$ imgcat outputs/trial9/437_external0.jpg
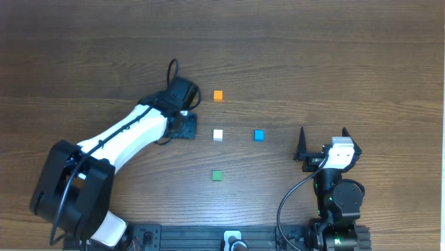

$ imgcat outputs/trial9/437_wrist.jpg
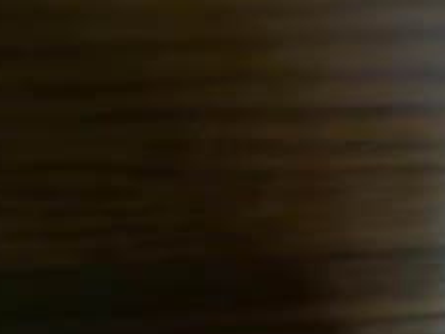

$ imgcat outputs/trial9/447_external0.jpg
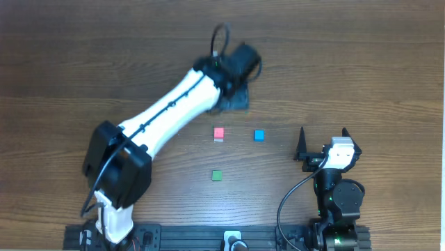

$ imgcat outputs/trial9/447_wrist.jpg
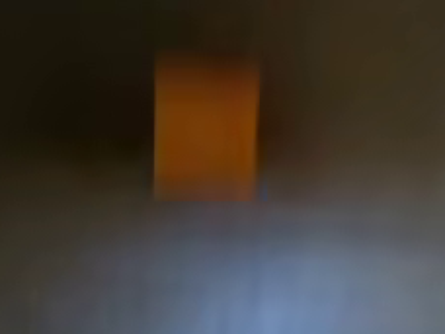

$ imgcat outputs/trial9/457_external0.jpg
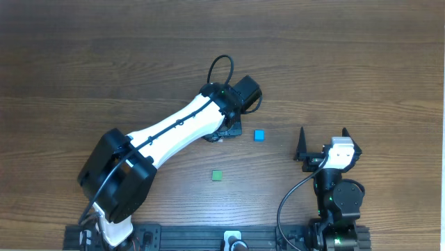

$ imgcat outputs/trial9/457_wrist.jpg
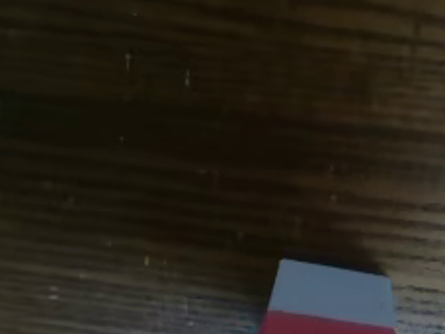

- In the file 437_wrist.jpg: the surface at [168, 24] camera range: 11 cm
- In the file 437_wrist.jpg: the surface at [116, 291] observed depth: 12 cm
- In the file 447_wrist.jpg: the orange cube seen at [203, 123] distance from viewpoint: 17 cm
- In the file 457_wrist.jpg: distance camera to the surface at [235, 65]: 14 cm
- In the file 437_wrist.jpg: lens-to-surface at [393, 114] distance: 11 cm
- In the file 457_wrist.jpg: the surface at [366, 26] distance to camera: 13 cm
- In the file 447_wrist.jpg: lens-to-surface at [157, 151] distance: 17 cm
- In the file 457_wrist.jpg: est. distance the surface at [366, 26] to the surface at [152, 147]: 5 cm
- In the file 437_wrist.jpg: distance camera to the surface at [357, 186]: 11 cm
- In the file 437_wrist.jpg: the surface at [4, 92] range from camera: 11 cm
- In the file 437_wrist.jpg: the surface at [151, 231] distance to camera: 12 cm
